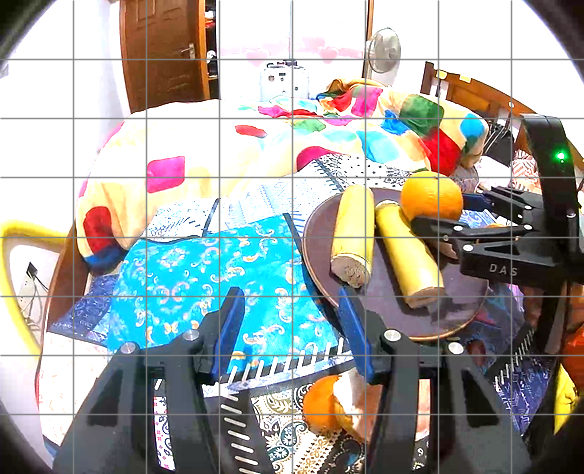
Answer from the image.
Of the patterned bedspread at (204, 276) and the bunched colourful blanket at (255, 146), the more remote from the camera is the bunched colourful blanket.
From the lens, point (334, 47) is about 146 cm away.
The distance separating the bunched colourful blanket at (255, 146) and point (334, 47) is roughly 184 cm.
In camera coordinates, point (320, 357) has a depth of 14 cm.
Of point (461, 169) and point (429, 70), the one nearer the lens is point (461, 169).
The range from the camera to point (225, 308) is 9 cm.
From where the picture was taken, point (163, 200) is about 37 cm away.
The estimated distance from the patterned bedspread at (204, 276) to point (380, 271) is 16 cm.
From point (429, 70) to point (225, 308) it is 184 cm.
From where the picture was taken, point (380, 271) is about 19 cm away.
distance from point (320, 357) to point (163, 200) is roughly 38 cm
